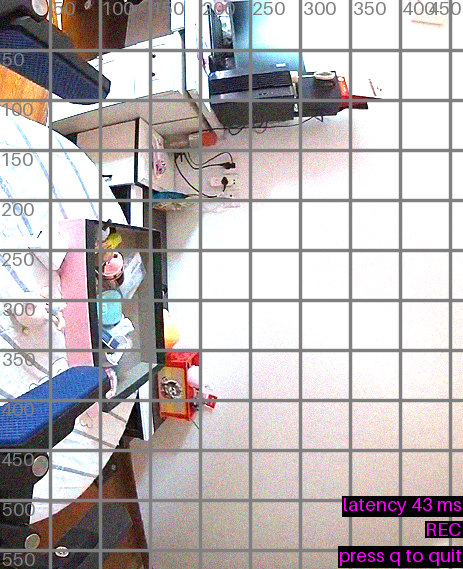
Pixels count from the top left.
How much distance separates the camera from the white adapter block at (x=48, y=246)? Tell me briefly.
About 0.35 metres from the camera.
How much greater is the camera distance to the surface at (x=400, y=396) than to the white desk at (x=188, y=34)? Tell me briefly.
About 0.57 metres.
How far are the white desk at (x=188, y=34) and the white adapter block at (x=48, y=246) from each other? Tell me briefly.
It comes to 1.14 metres.
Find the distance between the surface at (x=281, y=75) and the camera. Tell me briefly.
That's 1.12 metres.
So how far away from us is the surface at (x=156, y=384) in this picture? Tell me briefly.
Roughly 1.48 metres from the viewpoint.
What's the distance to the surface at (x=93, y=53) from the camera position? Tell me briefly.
1.36 metres.
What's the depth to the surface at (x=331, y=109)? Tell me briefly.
Estimated at 1.28 metres.
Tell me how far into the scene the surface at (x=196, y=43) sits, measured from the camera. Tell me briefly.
Roughly 1.01 metres.
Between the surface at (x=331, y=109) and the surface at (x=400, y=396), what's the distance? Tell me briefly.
The distance is about 1.55 metres.
